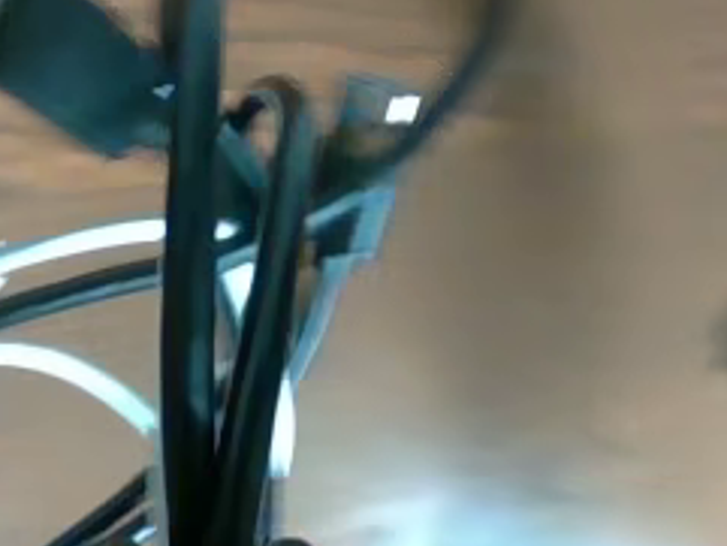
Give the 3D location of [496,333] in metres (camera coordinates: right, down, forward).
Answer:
(0.070, 0.033, 0.560)

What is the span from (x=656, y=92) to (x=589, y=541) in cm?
30.5

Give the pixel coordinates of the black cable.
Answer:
(209,279)

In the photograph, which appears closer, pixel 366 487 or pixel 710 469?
pixel 366 487

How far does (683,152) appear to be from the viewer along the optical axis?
0.74 meters

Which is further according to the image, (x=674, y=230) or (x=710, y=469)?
(x=710, y=469)

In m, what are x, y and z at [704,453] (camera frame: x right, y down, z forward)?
(0.267, 0.145, 0.840)

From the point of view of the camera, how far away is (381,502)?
489mm

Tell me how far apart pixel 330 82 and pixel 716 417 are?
1.825ft

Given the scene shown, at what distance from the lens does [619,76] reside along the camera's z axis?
64.9cm

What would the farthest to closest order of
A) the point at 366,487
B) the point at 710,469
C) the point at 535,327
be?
the point at 710,469 → the point at 535,327 → the point at 366,487

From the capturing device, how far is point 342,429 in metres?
0.46

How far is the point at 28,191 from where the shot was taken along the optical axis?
309 millimetres

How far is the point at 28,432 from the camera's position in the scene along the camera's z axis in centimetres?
31.9

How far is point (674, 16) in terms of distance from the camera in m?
0.71

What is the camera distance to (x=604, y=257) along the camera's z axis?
658 mm

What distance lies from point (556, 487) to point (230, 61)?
377 millimetres

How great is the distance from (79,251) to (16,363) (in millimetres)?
44
